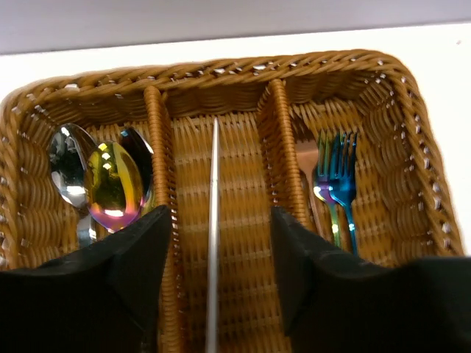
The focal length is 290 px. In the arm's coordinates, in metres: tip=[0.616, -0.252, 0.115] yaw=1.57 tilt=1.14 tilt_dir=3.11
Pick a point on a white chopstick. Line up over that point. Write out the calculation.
White chopstick: at (214, 221)
Spot straight below the gripper: (216, 225)
Error right in the picture ≈ -0.002 m
Error up in the picture ≈ 0.003 m
Picture right, in the arm's axes = (cos(yaw), sin(yaw)) = (cos(1.57), sin(1.57)) = (0.001, 1.000)
Picture up, in the arm's axes = (-sin(yaw), cos(yaw)) = (-1.000, 0.001)
Move = error right * picture right + error up * picture up = -0.002 * (0.001, 1.000) + 0.003 * (-1.000, 0.001) = (-0.003, -0.002) m
Target = tip + move = (0.616, -0.252) + (-0.003, -0.002) = (0.613, -0.254) m
Distance to move = sqrt((-0.003)^2 + (-0.002)^2) = 0.004 m
Already lined up (within 0.02 m)? 0.004 < 0.02, so yes
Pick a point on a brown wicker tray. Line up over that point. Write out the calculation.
Brown wicker tray: at (272, 66)
Spot straight below the gripper: (216, 225)
Error right in the picture ≈ 0.036 m
Error up in the picture ≈ 0.106 m
Picture right, in the arm's axes = (cos(yaw), sin(yaw)) = (cos(1.57), sin(1.57)) = (0.001, 1.000)
Picture up, in the arm's axes = (-sin(yaw), cos(yaw)) = (-1.000, 0.001)
Move = error right * picture right + error up * picture up = 0.036 * (0.001, 1.000) + 0.106 * (-1.000, 0.001) = (-0.106, 0.036) m
Target = tip + move = (0.616, -0.252) + (-0.106, 0.036) = (0.510, -0.216) m
Distance to move = sqrt((-0.106)^2 + 0.036^2) = 0.112 m
Already lined up (within 0.02 m)? 0.112 >= 0.02, so no
